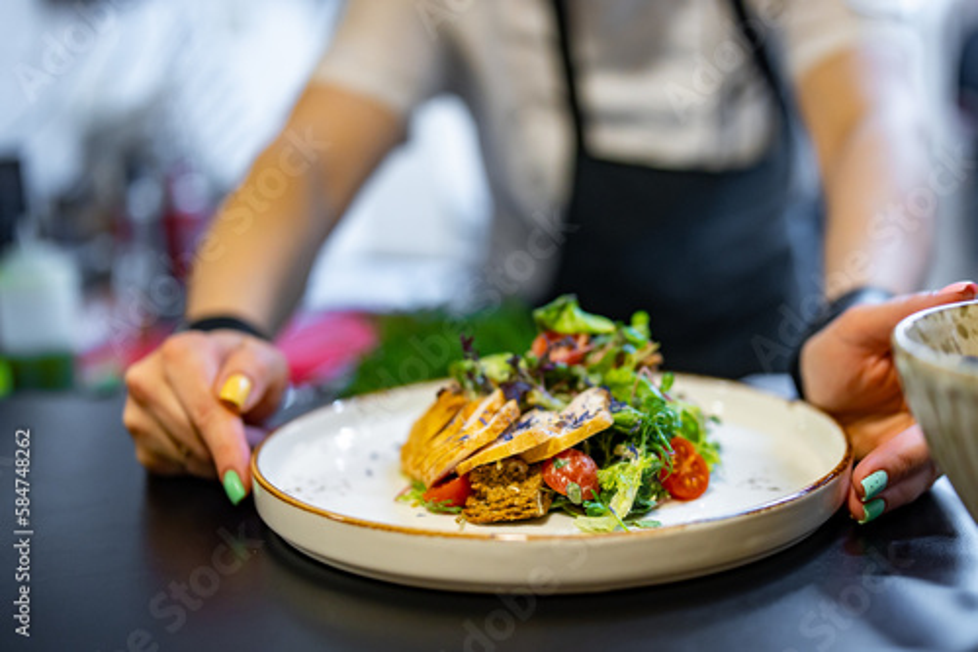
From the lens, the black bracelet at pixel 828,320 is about 0.79 m away.
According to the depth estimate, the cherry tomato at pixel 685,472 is 0.71 m from the camera.
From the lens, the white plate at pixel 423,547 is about 0.61 m away.
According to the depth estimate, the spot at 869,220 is 0.96 m from the camera.
